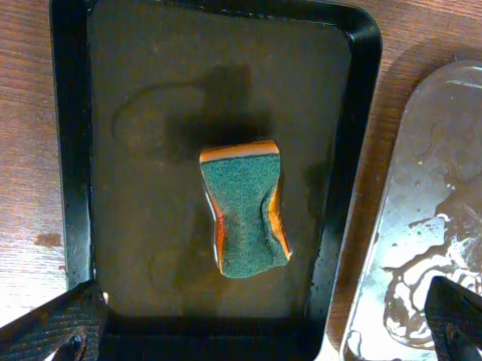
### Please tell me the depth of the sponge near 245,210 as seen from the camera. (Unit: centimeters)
22.8 cm

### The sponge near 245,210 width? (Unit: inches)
1.9 in

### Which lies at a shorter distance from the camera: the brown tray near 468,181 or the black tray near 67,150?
the black tray

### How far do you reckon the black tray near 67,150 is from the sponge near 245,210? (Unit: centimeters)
11.9 cm

